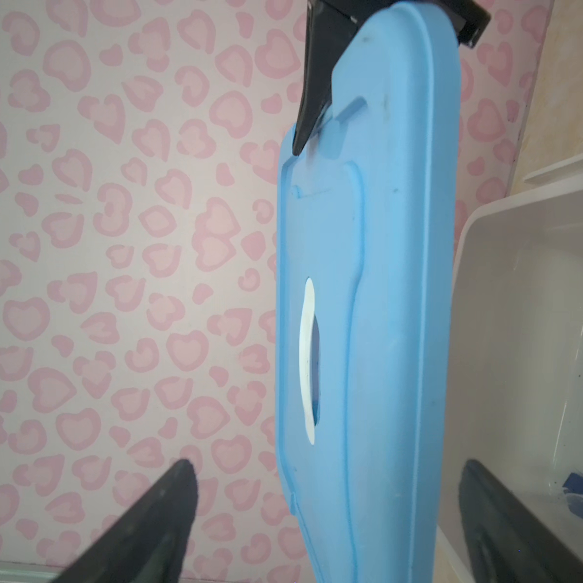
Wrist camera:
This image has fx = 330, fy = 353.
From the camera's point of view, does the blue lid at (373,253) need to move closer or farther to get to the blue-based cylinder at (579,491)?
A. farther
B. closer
A
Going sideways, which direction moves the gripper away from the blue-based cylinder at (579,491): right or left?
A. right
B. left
B
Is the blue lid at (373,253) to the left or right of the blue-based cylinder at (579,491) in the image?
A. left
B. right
A
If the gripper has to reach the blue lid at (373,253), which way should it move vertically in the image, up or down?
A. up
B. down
A
